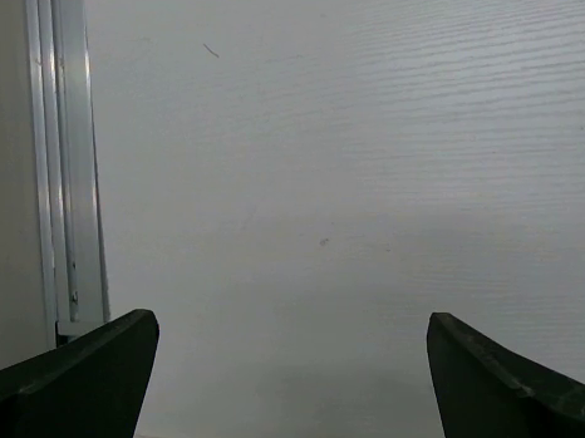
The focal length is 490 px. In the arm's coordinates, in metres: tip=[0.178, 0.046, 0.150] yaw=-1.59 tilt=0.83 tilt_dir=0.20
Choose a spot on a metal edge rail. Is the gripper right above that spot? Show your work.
Metal edge rail: at (63, 149)
Going straight down, the gripper lands at: (357, 277)
Offset right in the picture ≈ -0.215 m
Offset up in the picture ≈ 0.085 m
Picture right, in the arm's axes = (cos(yaw), sin(yaw)) = (cos(-1.59), sin(-1.59)) = (-0.019, -1.000)
Picture up, in the arm's axes = (-sin(yaw), cos(yaw)) = (1.000, -0.019)
Move = offset right * picture right + offset up * picture up = -0.215 * (-0.019, -1.000) + 0.085 * (1.000, -0.019) = (0.089, 0.213) m
New position = tip + move = (0.178, 0.046) + (0.089, 0.213) = (0.267, 0.259) m
Length of the move = sqrt(0.089^2 + 0.213^2) = 0.231 m
Lined up (within 0.02 m)? 0.231 >= 0.02, so no
